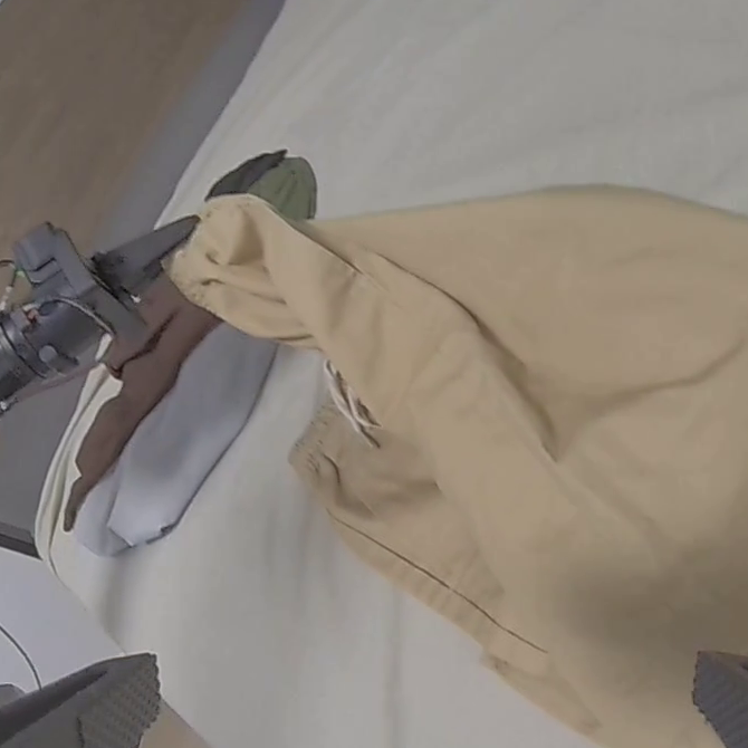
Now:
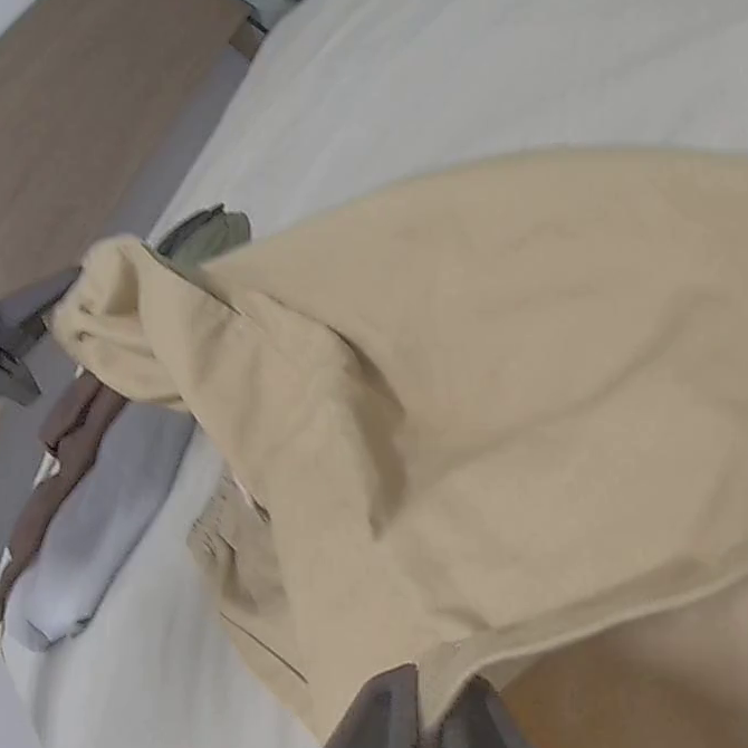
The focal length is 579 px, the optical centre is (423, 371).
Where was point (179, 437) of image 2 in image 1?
[260, 363]
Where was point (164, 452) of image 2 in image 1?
[247, 378]
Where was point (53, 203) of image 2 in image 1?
[93, 130]
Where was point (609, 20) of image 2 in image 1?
[676, 49]
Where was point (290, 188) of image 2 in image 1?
[358, 142]
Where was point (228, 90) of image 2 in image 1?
[262, 21]
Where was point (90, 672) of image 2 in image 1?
[176, 572]
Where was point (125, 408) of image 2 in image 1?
[213, 338]
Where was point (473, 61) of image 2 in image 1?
[546, 56]
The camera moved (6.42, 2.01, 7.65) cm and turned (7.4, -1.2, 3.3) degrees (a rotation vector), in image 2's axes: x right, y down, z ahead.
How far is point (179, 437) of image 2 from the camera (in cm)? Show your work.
In image 1: (260, 363)
Lens distortion: too large to triangulate
Depth by eye ≈ 46.6 cm
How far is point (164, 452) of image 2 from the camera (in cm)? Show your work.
In image 1: (247, 378)
Lens distortion: too large to triangulate
Depth by eye ≈ 46.3 cm
